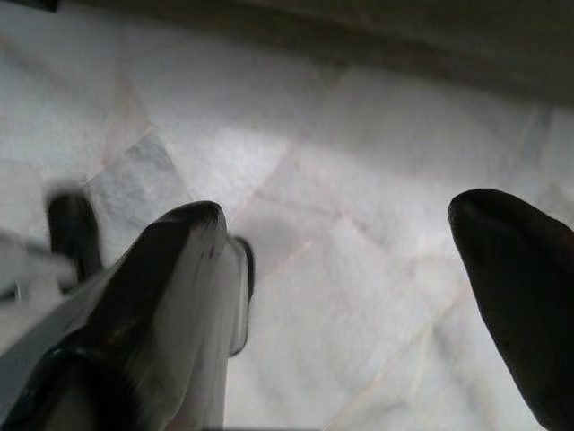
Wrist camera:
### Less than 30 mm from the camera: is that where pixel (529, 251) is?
no

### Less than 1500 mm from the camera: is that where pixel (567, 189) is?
yes

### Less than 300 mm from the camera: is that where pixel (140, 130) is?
no

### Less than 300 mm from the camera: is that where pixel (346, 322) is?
no

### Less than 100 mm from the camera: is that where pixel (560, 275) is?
yes

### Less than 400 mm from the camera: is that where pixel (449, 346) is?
no

